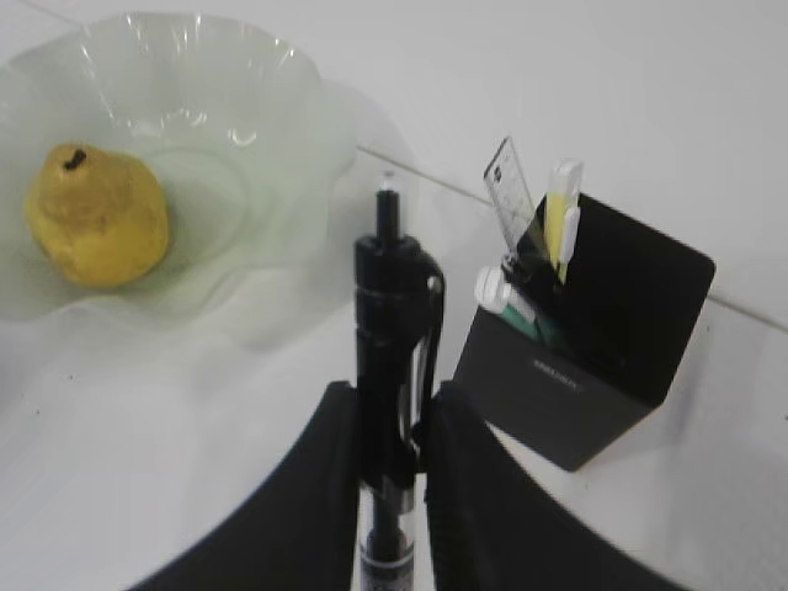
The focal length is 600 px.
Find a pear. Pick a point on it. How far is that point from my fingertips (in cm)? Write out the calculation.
Where the fingertips would meet: pixel (390, 398), depth: about 12.1 cm
Pear: pixel (97, 216), depth: about 29.4 cm
Forward = object depth - fingertip depth = 29.4 - 12.1 = 17.3 cm
Right of the fingertips: about -14.3 cm
Down from the fingertips: about -5.2 cm
Distance = sqrt(forward^2 + right^2 + down^2) = sqrt(17.3^2 + (-14.3)^2 + (-5.2)^2) = 23.0 cm
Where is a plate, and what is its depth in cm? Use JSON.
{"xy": [248, 137], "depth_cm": 39.4}
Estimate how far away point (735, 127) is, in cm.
42.2
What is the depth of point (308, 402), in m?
0.316
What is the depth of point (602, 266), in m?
0.264
